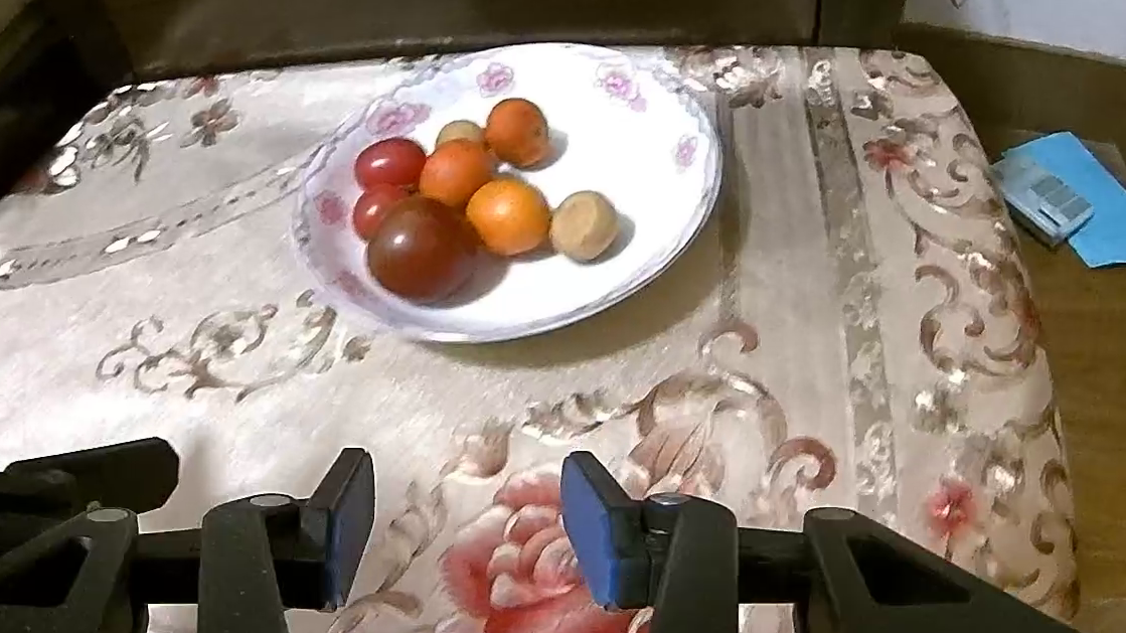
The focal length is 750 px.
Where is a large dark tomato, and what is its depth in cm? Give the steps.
Position in the image: (418, 250)
Endpoints: (382, 218), (462, 286)
Size in the image = √((462 - 382)² + (286 - 218)²) = 105 px
Physical size ≈ 4.0 cm
Depth = focal length · physical size / size in the image = 750 · 4.0 / 105 = 28.6 cm
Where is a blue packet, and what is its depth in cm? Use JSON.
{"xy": [1111, 213], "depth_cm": 58.1}
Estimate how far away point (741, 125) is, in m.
0.339
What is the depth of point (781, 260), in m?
0.282
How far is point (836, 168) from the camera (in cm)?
30.6
